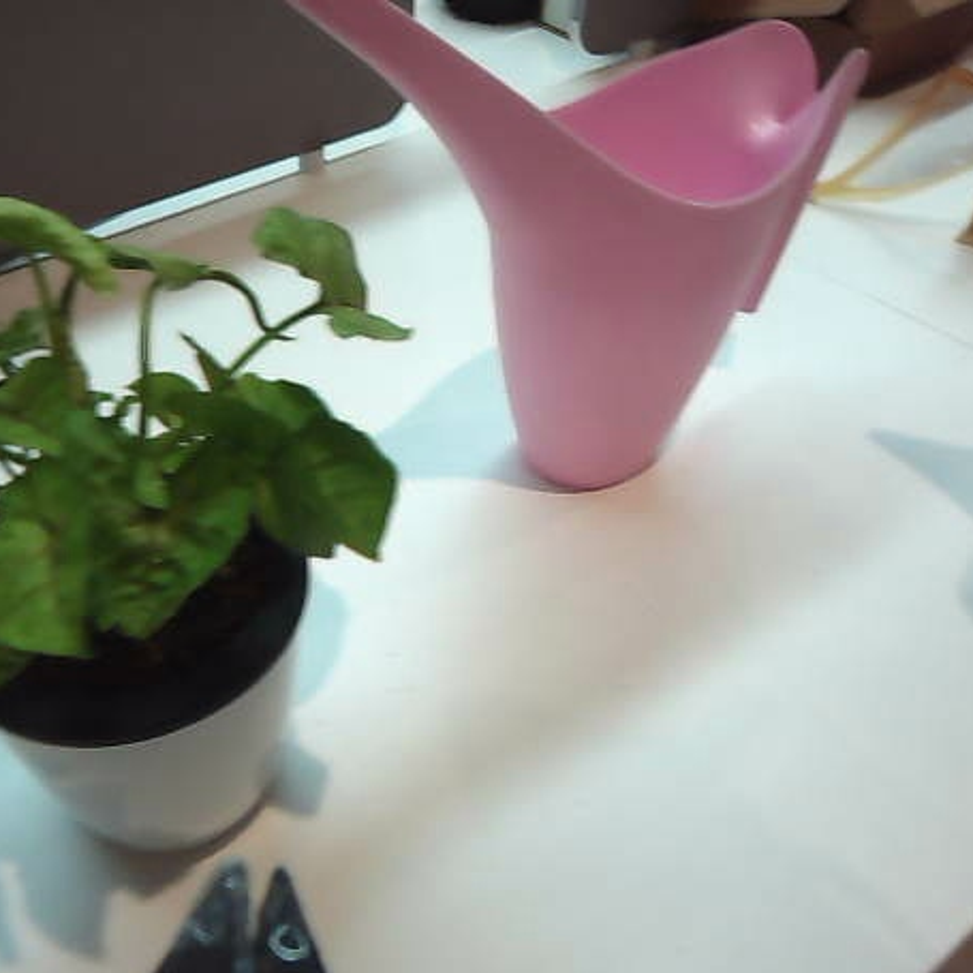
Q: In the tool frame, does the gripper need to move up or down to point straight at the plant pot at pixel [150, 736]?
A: down
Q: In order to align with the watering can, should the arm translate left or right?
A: right
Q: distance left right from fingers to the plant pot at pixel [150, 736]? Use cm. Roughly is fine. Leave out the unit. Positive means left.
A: 6
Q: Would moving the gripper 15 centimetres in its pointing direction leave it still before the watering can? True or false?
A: true
